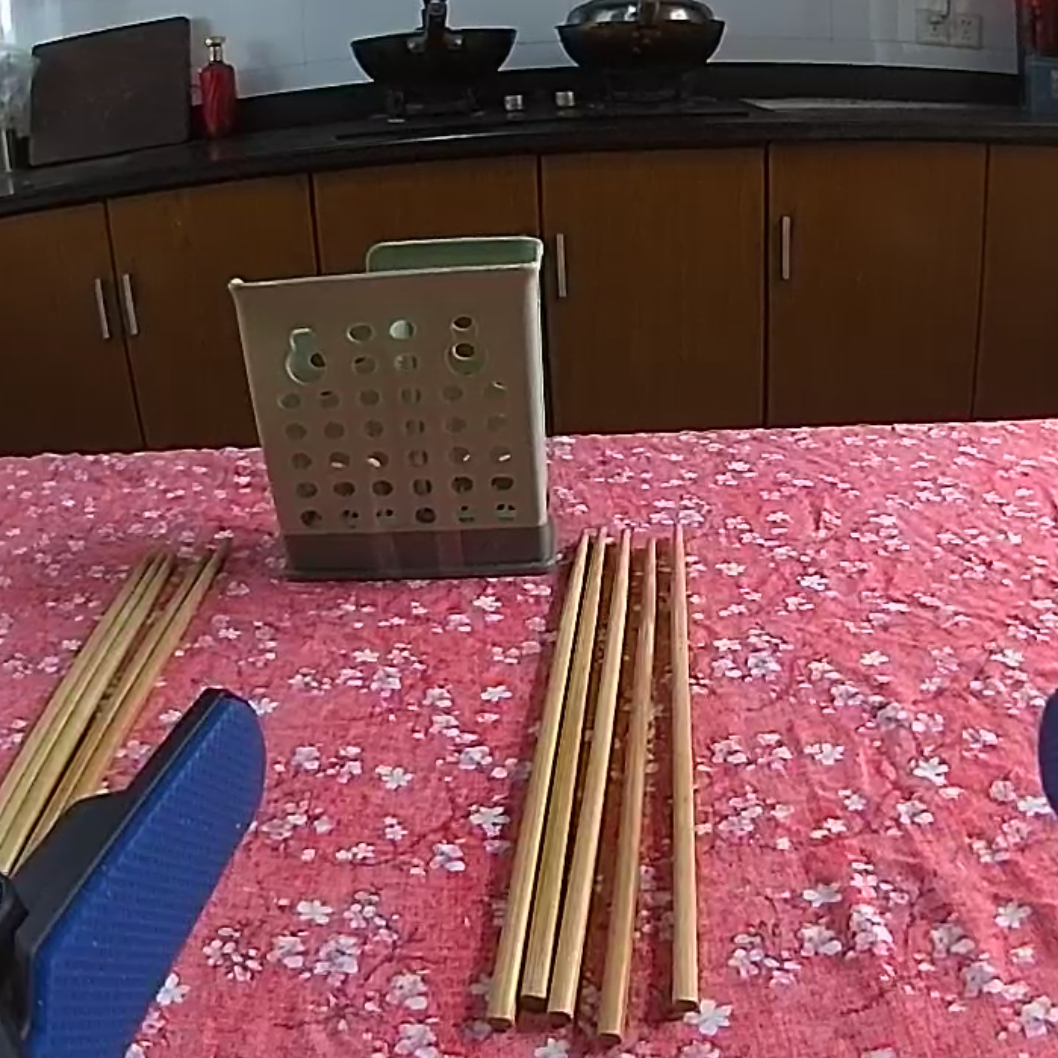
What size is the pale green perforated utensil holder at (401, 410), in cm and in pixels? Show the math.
True size ≈ 15.4 cm
Edge pixels: (384, 242), (400, 578)
Size in the image = √((400 - 384)² + (578 - 242)²) = 336 px
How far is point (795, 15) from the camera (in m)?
1.935
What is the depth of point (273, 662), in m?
0.345
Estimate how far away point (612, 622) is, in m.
0.366
